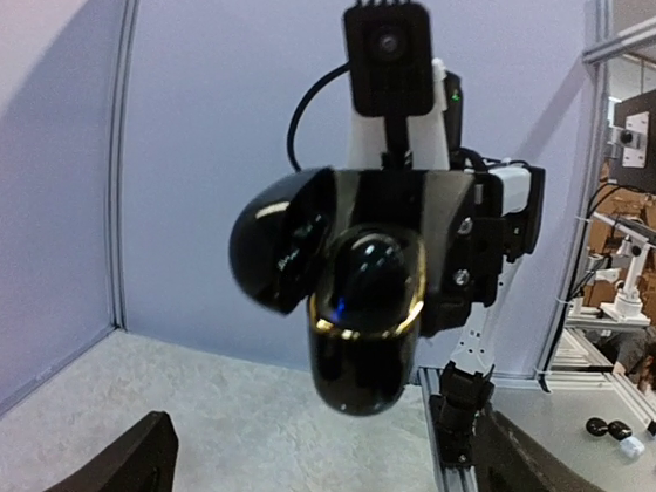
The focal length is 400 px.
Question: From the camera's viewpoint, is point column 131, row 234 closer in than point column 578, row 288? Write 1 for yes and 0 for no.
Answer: 0

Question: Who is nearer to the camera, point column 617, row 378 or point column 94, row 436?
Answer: point column 94, row 436

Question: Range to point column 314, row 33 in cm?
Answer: 70.8

